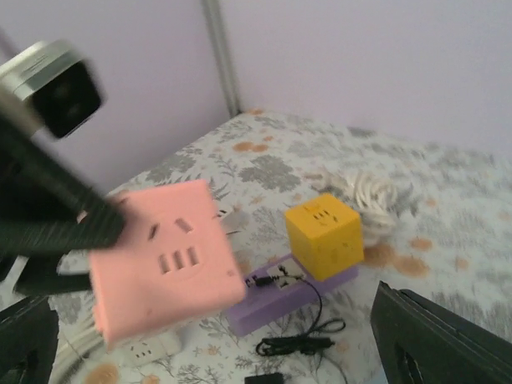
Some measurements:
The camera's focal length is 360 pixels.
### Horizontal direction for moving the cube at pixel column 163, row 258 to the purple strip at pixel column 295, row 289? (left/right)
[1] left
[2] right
2

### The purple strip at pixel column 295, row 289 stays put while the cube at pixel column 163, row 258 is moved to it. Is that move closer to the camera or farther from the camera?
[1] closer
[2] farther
2

